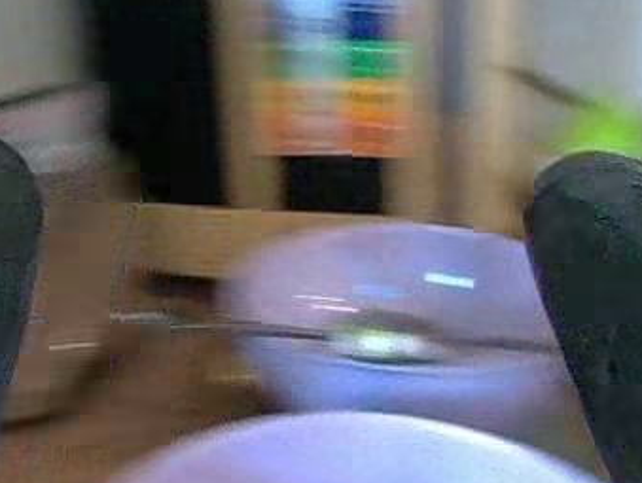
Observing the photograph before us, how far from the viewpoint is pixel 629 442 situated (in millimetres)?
84

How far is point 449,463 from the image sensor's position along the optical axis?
0.22 meters

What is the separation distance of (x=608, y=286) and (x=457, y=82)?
298mm

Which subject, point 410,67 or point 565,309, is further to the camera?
point 410,67

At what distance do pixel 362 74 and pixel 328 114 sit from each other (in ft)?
0.09

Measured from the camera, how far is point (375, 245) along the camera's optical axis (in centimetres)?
38.0

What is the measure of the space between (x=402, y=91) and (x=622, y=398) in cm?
30.0

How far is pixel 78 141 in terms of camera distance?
1.140 ft

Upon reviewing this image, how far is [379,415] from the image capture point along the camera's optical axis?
234 millimetres

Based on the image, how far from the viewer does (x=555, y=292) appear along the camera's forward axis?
0.325ft

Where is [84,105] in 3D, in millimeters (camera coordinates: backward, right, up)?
(-370, -119, 68)

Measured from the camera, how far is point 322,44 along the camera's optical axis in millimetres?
369

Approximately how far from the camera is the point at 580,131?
42.5 cm

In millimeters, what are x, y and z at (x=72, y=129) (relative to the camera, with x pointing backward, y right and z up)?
(-343, -116, 52)

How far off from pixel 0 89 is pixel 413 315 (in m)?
0.21

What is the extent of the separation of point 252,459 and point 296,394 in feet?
0.18

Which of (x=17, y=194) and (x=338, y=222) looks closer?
(x=17, y=194)

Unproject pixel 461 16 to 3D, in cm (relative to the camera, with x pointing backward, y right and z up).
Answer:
(-36.2, 6.5, 10.6)

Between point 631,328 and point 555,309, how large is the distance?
18mm

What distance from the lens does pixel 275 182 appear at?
397mm

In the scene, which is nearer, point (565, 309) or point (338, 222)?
point (565, 309)
